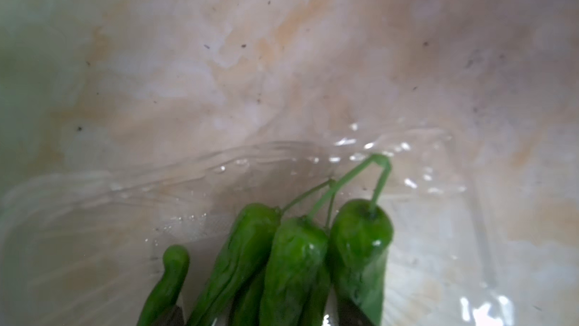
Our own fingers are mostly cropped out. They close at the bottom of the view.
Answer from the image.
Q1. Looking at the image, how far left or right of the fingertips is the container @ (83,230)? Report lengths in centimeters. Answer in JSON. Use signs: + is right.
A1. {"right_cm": -8.3}

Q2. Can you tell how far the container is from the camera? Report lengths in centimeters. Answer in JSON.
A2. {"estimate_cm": 11.3}

